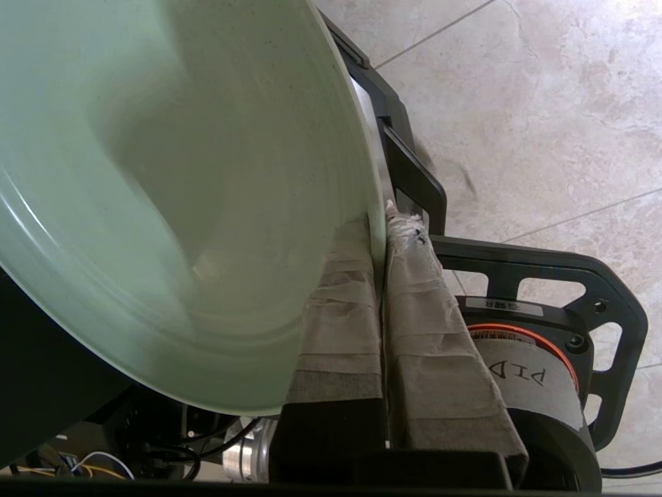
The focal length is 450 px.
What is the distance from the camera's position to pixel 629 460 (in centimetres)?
91.7

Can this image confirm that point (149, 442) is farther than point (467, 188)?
No

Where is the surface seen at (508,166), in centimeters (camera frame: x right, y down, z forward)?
(26.1, -12.0, 64.9)

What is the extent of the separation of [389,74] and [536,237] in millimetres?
340

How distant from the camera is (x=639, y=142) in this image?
584 mm

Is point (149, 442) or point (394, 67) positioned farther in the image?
point (394, 67)

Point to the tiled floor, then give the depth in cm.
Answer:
(587, 103), 57.7 cm

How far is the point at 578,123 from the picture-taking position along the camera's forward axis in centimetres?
59.1

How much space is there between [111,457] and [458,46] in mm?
603

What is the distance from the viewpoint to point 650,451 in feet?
2.89

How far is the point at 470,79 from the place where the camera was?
599mm

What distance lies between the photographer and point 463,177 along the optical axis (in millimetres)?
674

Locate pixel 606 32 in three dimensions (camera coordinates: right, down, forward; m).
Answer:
(0.334, -0.262, 0.530)

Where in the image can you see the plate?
[138, 186]

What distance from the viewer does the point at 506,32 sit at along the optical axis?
0.56 m

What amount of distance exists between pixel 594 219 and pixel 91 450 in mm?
694

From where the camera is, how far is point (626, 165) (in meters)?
0.60

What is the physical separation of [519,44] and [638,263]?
384mm

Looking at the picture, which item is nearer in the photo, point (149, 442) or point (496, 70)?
point (149, 442)
